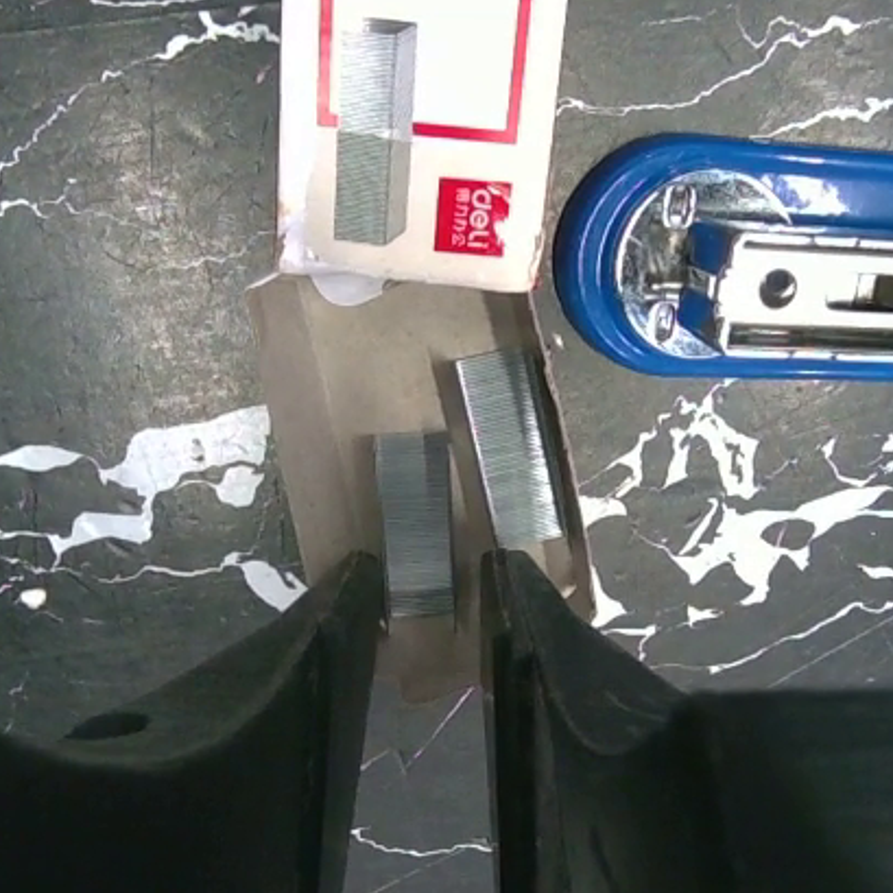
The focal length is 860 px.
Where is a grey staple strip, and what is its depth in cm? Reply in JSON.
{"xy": [501, 383], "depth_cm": 14.3}
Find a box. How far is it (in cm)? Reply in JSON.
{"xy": [422, 40], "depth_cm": 11.0}
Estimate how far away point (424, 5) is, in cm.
10.9
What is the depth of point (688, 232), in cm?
11.8
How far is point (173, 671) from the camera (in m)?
0.16
